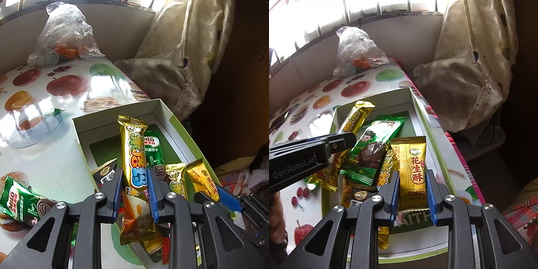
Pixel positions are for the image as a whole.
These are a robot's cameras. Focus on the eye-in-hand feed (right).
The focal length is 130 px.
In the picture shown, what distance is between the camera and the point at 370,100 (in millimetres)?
224

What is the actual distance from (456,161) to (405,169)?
0.084m

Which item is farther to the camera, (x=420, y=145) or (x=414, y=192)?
(x=420, y=145)

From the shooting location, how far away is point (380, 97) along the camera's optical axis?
8.86 inches

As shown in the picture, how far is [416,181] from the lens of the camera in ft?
0.340

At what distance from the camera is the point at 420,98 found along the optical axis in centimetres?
26.0

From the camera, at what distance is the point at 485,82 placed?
1.274 ft

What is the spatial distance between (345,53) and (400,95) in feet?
1.044

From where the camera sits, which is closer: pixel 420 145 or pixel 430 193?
pixel 430 193

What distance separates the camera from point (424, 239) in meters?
0.101

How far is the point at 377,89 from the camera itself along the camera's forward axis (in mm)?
307

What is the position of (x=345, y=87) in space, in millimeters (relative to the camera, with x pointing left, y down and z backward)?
(187, -150, -359)

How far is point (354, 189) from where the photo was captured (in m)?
0.131

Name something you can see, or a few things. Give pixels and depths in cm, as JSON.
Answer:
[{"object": "peanut crisp packet", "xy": [412, 171], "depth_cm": 10.9}]

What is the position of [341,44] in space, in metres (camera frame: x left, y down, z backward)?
(0.221, -0.316, -0.325)

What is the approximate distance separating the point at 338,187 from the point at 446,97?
482mm

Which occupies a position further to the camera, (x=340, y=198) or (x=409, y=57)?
(x=409, y=57)

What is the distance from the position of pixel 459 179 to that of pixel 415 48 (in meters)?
0.597
